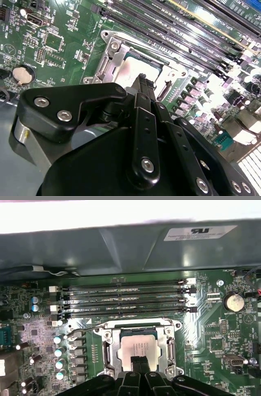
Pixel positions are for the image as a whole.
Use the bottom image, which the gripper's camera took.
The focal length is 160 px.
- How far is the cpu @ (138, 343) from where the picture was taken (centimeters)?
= 18.1
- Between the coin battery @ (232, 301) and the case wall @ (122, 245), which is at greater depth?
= coin battery
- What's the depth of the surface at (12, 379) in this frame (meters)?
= 0.180
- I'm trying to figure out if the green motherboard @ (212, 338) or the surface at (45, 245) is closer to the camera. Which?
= surface at (45, 245)
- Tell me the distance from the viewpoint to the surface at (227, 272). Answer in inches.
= 7.4
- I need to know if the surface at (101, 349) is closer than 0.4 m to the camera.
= yes
